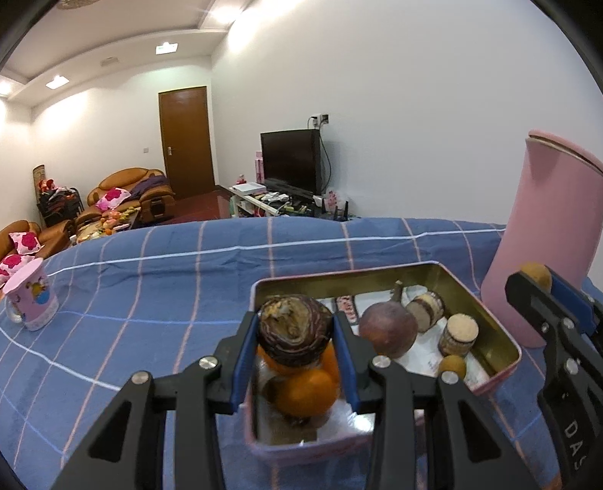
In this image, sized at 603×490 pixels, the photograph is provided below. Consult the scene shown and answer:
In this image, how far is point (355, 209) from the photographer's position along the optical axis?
146.6 cm

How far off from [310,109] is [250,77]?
1.257 meters

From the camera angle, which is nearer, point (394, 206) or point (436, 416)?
point (436, 416)

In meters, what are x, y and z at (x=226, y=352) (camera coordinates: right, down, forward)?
(-0.029, 0.042, 0.081)

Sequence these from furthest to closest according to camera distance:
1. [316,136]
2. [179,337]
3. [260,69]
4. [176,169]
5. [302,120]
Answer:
[176,169]
[260,69]
[302,120]
[316,136]
[179,337]

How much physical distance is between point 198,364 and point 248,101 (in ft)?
9.594

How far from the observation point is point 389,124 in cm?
106.4

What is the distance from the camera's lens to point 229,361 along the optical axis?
7.6 cm

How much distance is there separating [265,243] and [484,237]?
31.9 cm

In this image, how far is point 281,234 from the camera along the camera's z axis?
27.7 cm

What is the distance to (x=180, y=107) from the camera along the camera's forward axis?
10.627ft

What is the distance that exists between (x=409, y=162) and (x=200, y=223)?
42.84 inches

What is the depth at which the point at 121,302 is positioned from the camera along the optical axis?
0.231 meters

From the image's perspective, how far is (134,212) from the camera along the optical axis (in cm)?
182.9

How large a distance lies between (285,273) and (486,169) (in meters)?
0.975

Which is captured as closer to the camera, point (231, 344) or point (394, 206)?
point (231, 344)

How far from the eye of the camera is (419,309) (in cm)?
19.1

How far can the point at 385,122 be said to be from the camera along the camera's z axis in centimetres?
108.5

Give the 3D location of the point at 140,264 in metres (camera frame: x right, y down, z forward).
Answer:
(-0.214, 0.023, 0.258)

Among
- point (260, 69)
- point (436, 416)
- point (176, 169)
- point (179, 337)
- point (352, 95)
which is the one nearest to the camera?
point (436, 416)

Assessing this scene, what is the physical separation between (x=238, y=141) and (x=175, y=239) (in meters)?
3.038

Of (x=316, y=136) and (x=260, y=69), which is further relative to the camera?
(x=260, y=69)

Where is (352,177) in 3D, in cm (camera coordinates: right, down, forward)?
(31.9, -42.7, 141.4)
